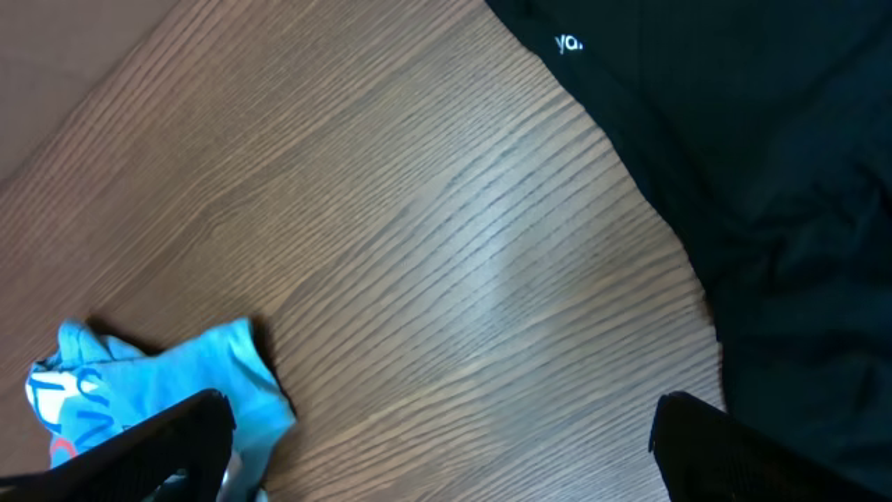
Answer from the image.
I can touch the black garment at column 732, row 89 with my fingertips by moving 17.0cm right, 4.7cm up and 20.9cm forward.
